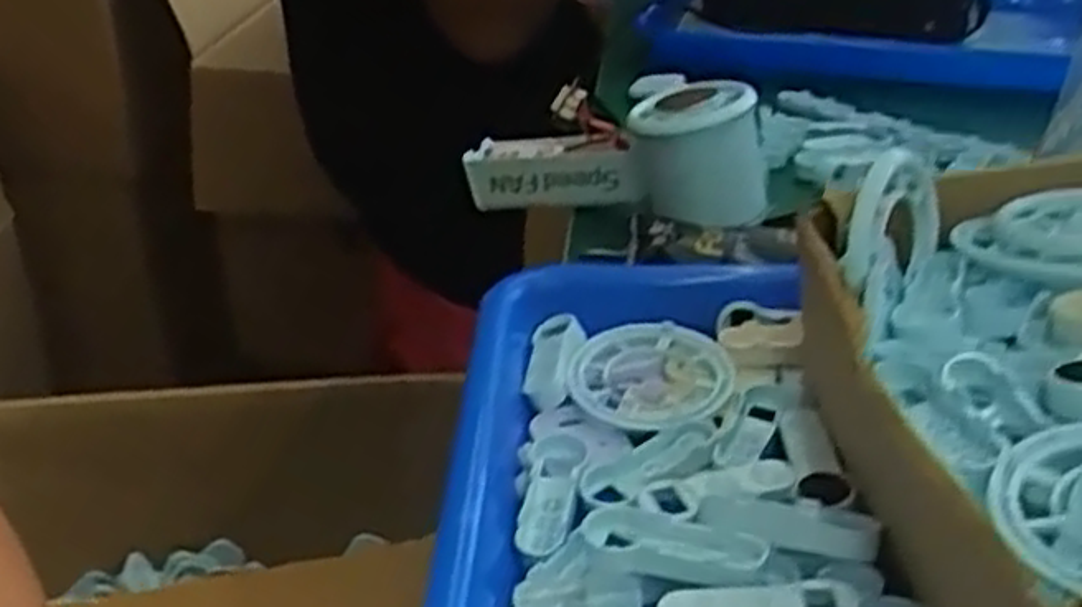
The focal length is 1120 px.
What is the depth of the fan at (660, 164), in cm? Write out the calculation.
Edge pixels: (463, 158), (765, 158)
Real size: about 14.2 cm
Apparent size = 765 - 463 = 302 px
Depth = focal length * real size / apparent size = 1120 * 14.2 / 302 = 52.7 cm
